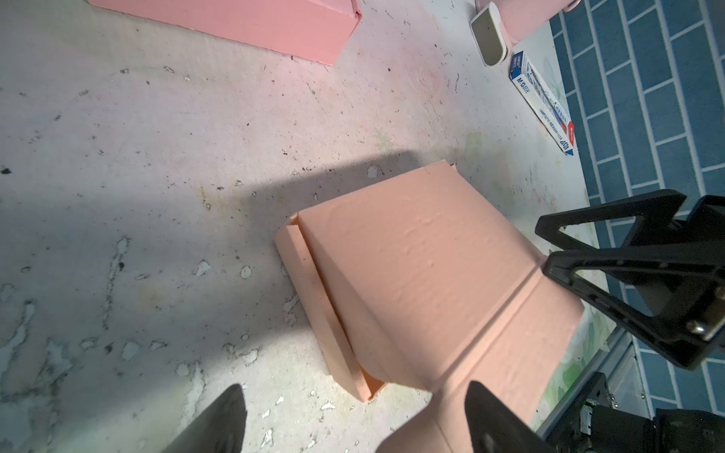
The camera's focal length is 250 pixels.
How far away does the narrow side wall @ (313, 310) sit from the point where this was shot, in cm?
Close to 15.5 centimeters.
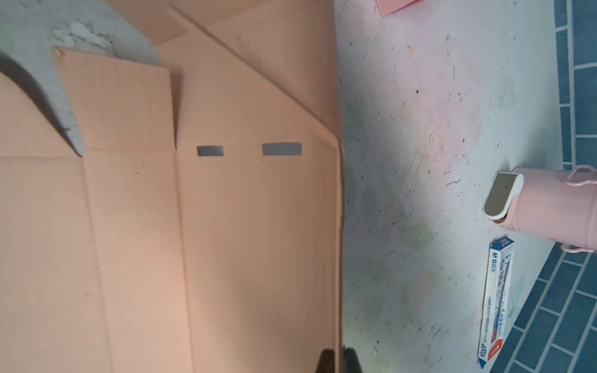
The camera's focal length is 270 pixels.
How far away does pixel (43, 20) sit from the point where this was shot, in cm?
Close to 13.3 centimeters.
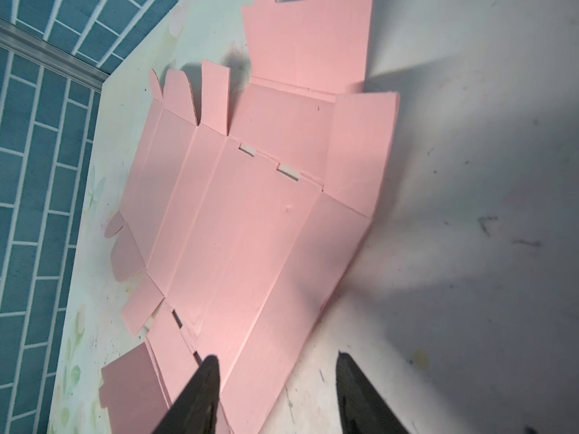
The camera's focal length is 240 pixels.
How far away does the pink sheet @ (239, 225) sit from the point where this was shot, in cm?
Close to 17.5 centimeters.
